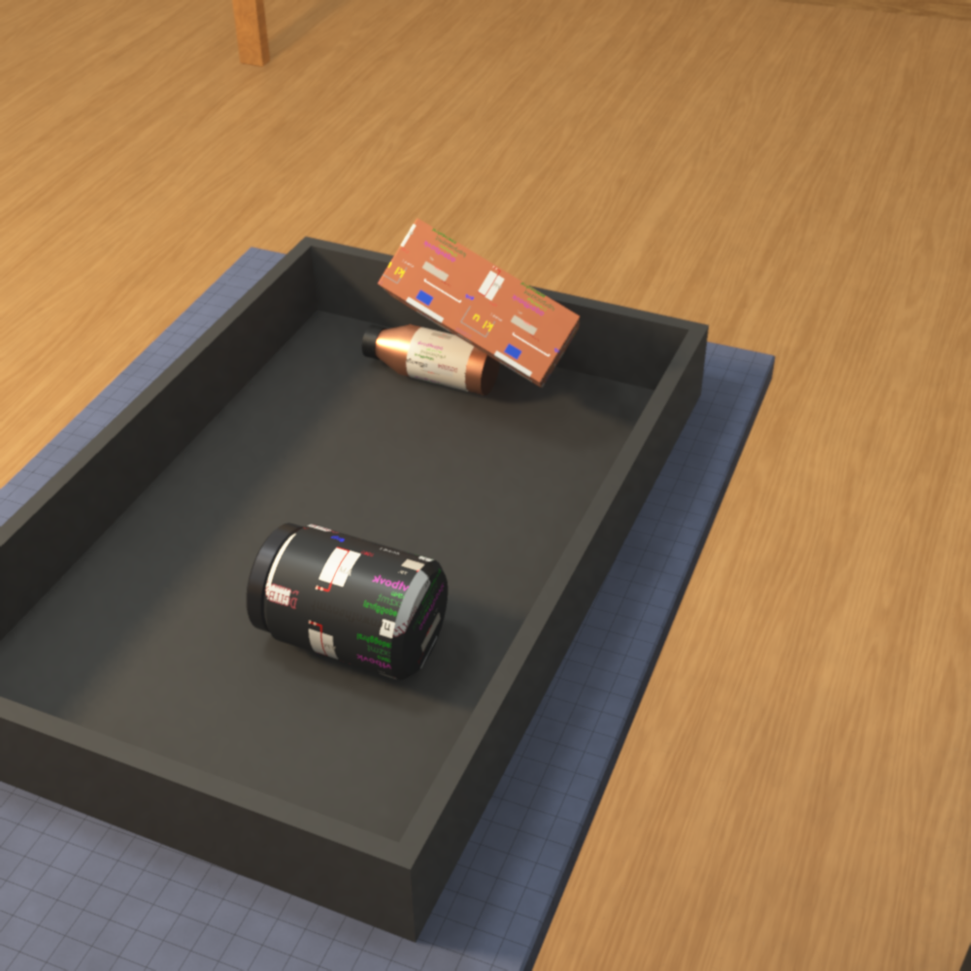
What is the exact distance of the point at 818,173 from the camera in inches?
137.83

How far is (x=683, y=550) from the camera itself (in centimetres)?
108.0

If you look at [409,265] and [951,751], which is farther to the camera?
[951,751]

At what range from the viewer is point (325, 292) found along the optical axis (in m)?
1.327

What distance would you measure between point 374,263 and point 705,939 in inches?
41.76

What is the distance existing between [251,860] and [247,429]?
0.461 meters

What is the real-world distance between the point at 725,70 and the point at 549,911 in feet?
11.634

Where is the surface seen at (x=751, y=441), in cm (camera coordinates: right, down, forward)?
(51.6, -8.6, 265.4)

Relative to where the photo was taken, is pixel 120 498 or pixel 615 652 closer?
pixel 615 652

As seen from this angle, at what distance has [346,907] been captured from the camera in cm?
82.4

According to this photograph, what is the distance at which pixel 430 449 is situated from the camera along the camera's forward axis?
3.855ft

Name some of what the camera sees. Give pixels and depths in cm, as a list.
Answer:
- bottle (432, 357): 121.7 cm

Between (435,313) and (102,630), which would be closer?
(102,630)

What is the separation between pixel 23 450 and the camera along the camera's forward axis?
8.686ft

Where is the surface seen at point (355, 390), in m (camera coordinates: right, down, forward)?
(-0.118, -0.086, 1.241)

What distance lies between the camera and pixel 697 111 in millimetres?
3786

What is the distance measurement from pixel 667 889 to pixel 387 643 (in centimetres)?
111.5

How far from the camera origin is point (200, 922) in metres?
0.828
